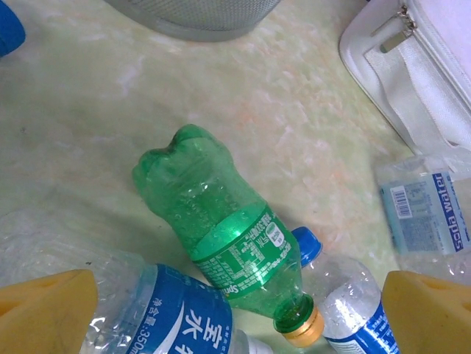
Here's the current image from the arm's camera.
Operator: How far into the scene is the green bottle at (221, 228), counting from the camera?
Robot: 163 millimeters.
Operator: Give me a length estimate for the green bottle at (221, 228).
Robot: 141 millimeters.
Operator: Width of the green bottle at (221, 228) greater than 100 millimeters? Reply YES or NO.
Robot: NO.
